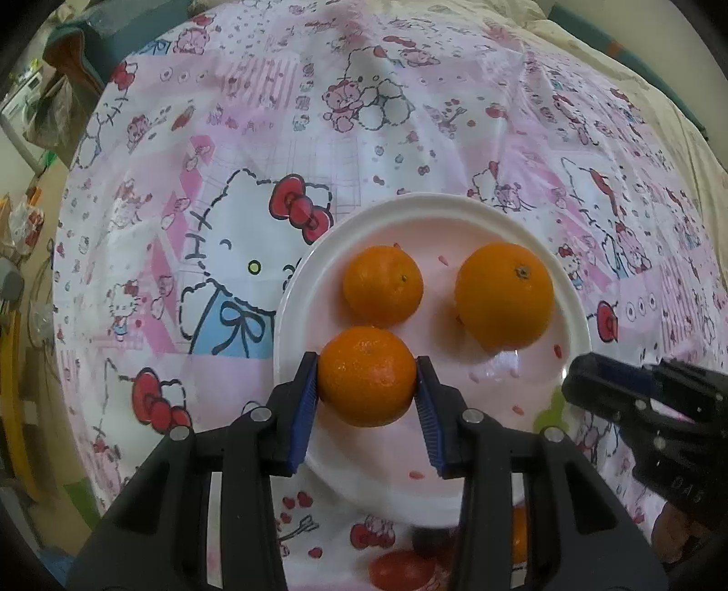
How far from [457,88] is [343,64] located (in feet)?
0.426

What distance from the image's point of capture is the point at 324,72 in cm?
23.3

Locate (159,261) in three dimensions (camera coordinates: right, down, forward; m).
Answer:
(-0.126, -0.019, 0.138)

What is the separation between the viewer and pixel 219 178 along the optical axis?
0.171m

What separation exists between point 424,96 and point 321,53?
0.137 metres

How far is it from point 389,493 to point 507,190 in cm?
23.8

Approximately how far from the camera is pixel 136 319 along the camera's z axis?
0.125 meters

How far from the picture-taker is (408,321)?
166 millimetres

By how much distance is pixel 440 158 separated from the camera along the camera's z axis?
19.8cm

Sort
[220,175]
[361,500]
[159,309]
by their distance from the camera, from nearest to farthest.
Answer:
[361,500] < [159,309] < [220,175]

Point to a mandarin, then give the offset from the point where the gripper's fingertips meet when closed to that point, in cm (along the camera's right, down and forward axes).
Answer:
(366, 376), offset (0.1, -0.4, -3.1)

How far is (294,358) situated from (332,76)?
0.278m

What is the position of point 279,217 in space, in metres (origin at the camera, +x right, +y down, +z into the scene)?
(-0.056, -0.049, 0.174)

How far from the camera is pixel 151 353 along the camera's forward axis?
12.3 cm

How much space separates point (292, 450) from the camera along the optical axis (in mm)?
67

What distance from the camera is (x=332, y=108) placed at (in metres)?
0.215

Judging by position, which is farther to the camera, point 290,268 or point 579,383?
point 290,268

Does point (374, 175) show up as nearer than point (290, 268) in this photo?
No

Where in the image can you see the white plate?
[437,470]
